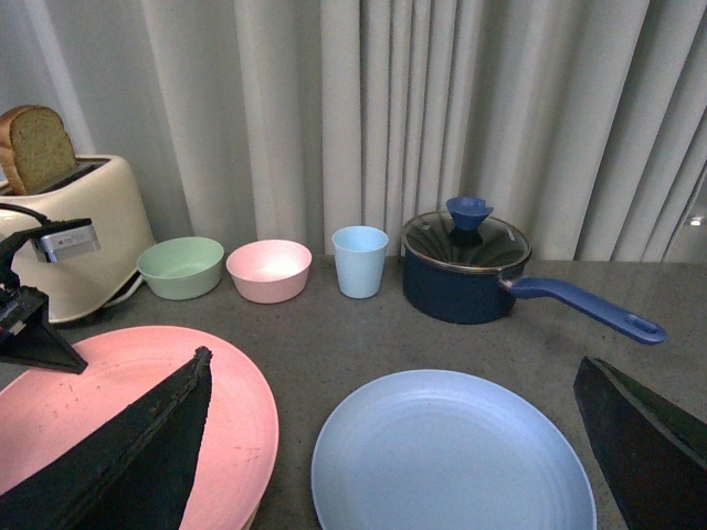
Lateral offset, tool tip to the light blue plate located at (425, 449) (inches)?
It's 2.2in to the right.
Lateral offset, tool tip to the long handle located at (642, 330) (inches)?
It's 10.5in to the right.
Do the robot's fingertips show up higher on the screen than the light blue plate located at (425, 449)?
Yes.
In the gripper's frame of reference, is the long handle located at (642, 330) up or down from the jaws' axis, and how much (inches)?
It's 7.4in down in the gripper's frame.
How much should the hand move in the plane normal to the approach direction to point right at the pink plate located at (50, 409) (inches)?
Shift 11.0in to the left and 9.1in down.
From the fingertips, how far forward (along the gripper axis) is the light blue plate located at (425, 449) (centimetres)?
18.7cm forward.
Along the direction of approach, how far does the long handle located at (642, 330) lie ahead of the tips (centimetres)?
25.6cm or so.
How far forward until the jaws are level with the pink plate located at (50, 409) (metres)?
Estimated 0.197m.
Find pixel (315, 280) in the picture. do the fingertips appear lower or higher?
In the picture, the fingertips appear lower than pixel (315, 280).
